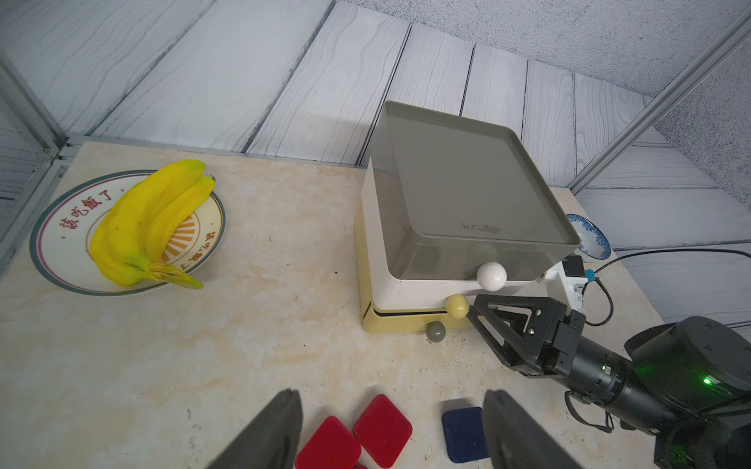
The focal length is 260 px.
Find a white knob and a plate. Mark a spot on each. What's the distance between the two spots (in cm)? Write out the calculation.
White knob: pixel (491, 272), depth ≈ 26.0 cm
Plate: pixel (595, 246), depth ≈ 58.5 cm
Offset across the image ≈ 36.6 cm
Depth offset = 58.5 - 26.0 = 32.5 cm
Total distance = √(offset across the image² + depth offset²) = √(36.6² + 32.5²) = 48.9 cm
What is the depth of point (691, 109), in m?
0.585
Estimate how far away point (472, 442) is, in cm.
33.0
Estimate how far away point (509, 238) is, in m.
0.260
